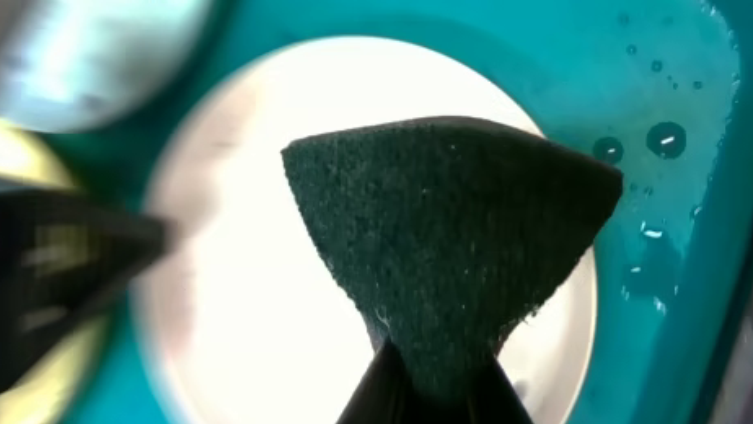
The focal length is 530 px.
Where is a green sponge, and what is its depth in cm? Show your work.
Position in the image: (458, 209)
Edges: (342, 132), (542, 302)
Span in the image = √((542 − 342)² + (302 − 132)²) = 262 px
Physical span ≈ 4.2 cm
Depth = focal length × physical span / span in the image = 530 × 4.2 / 262 = 8.5 cm
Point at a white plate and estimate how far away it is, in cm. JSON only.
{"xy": [251, 323], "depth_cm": 22.1}
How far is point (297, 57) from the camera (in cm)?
21.4
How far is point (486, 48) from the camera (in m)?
0.20
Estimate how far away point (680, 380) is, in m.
0.18
